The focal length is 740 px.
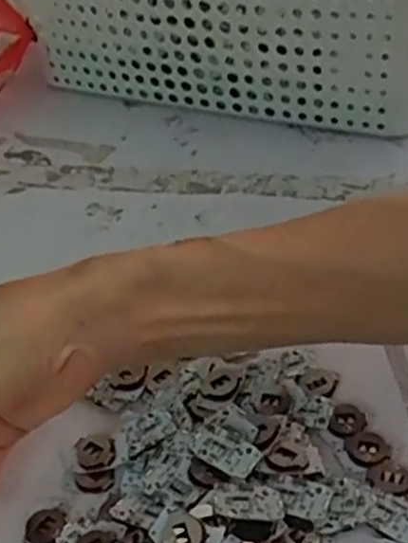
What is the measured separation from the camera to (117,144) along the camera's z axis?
0.57 m

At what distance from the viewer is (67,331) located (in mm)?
273

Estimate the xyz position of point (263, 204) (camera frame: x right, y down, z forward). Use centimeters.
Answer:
(3.9, -4.3, 49.9)

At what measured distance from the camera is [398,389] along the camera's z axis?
1.203 feet

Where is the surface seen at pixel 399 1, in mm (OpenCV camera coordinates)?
(115, -156, 459)

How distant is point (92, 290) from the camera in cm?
27.4

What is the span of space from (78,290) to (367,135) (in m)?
0.33

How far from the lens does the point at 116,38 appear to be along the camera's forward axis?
1.874 feet

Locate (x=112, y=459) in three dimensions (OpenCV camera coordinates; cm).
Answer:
(-4.2, 8.6, 33.1)

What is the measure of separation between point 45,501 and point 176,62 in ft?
1.14

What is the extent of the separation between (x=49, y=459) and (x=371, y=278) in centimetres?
17.6

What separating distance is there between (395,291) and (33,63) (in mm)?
437

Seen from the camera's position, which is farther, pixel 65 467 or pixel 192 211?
pixel 192 211

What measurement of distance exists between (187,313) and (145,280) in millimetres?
21

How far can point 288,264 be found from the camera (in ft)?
0.94

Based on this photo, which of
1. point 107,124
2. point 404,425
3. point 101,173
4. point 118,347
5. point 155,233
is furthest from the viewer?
point 107,124

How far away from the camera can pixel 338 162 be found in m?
0.56

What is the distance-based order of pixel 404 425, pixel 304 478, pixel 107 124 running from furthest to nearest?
pixel 107 124
pixel 404 425
pixel 304 478

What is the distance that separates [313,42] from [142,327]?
293mm

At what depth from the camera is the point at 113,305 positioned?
276 mm

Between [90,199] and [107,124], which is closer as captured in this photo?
[90,199]

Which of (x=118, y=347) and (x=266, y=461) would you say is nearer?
(x=118, y=347)

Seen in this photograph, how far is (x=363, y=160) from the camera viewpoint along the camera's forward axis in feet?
1.82
